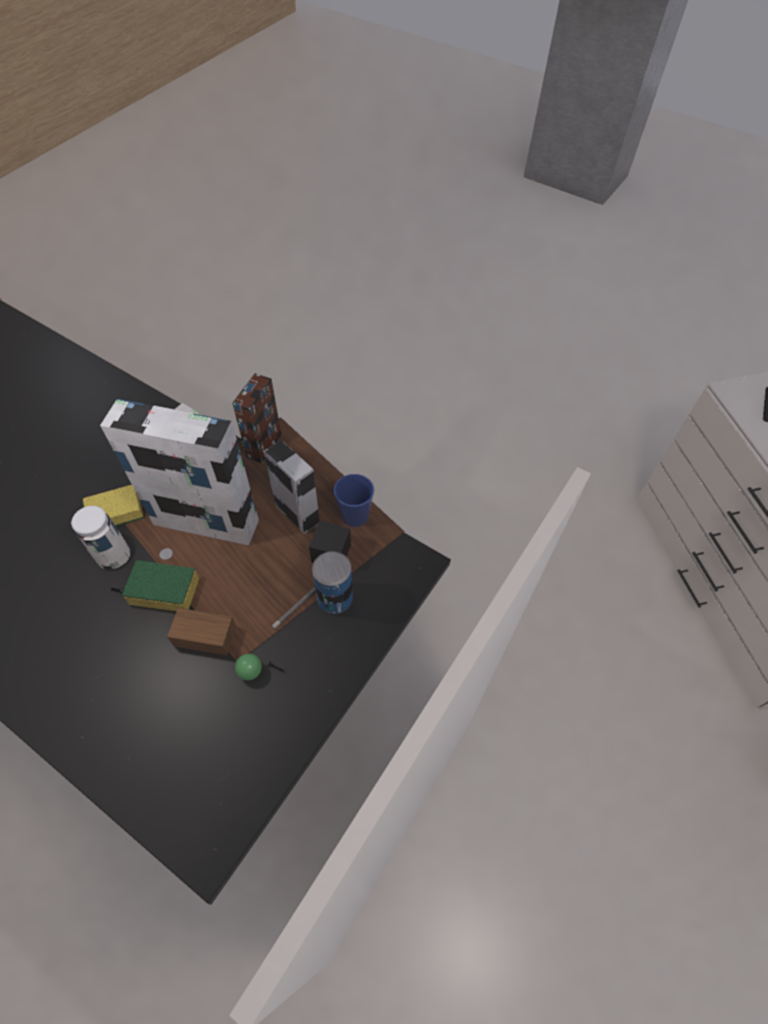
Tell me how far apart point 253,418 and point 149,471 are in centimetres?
23.7

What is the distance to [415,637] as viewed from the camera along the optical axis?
209.1 centimetres

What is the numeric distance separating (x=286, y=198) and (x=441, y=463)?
2023mm

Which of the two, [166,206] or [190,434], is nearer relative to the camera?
[190,434]

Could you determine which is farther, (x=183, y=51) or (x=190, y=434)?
(x=183, y=51)

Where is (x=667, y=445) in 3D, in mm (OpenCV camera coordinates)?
(1163, -273, 2573)

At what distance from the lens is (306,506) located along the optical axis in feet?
3.881

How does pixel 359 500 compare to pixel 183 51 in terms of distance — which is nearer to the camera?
pixel 359 500

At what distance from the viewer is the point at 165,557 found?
3.971 ft

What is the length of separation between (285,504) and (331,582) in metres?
0.241

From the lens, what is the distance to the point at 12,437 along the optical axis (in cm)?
137.3

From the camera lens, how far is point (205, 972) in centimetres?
158.5

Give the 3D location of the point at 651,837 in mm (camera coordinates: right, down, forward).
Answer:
(756, 920, 1773)

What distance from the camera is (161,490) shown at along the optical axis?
1.131 m

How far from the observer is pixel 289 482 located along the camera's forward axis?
112.8 centimetres

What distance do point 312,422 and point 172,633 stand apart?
5.358 feet

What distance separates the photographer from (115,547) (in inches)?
45.40
